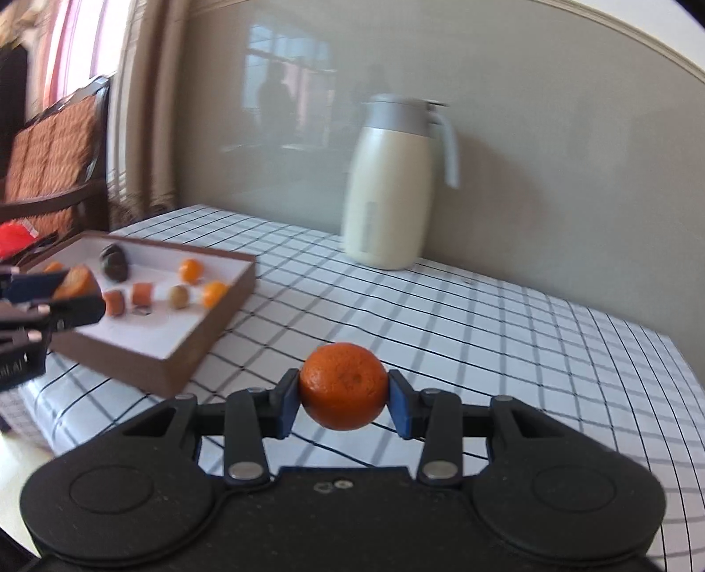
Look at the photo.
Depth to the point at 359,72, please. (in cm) 53.4 cm
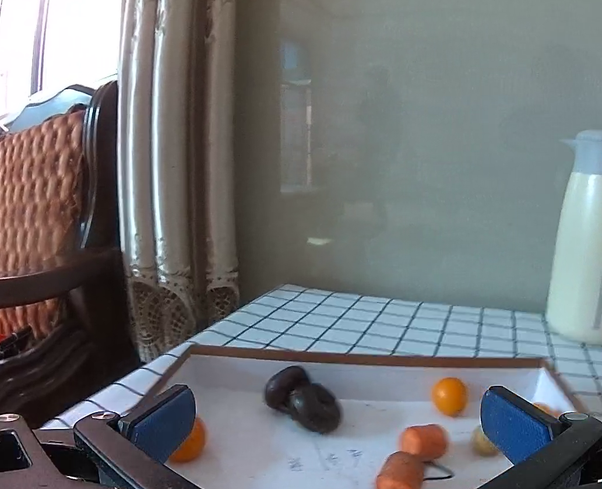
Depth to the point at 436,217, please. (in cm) 65.5 cm
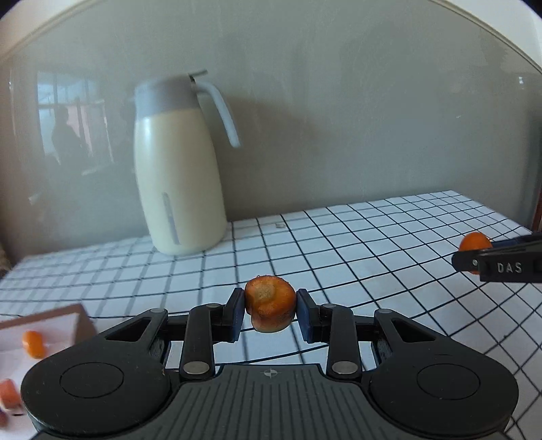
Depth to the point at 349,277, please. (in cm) 30.2 cm
